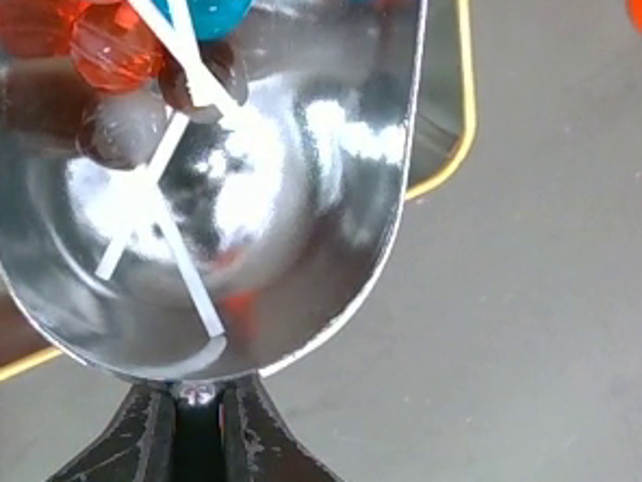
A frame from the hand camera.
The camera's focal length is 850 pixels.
Q1. Which is the closer of the two, the point at (617,226) or the point at (313,239)?
a) the point at (617,226)
b) the point at (313,239)
A1. b) the point at (313,239)

Q2. Give the 3D distance separating the point at (254,472) and the shiny metal scoop near (248,194).
a) 4.7 cm
b) 3.2 cm
c) 1.4 cm
d) 2.1 cm
A2. a) 4.7 cm

Q3. Work out how far the point at (617,226) is from the point at (135,11).
a) 21.0 cm
b) 44.7 cm
A3. a) 21.0 cm

Q4. What's the distance between the point at (638,259) and the point at (118,328)?
a) 22.2 cm
b) 42.4 cm
c) 80.9 cm
d) 11.6 cm
A4. a) 22.2 cm

Q5. Depth-wise, which is further back, the point at (638,259) or the shiny metal scoop near (248,194)?
a) the point at (638,259)
b) the shiny metal scoop near (248,194)
A5. a) the point at (638,259)

Q6. Verify: the point at (543,181) has smaller depth from the camera than the point at (254,472).
a) Yes
b) No
A6. b) No

